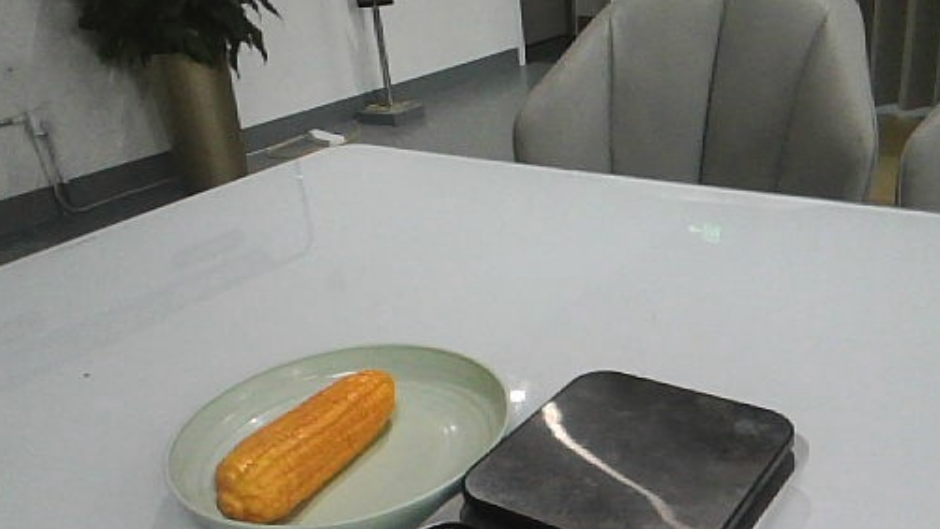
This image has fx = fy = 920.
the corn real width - 4.5 cm
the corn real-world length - 13.0 cm
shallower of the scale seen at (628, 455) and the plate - the scale
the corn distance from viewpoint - 49.3 cm
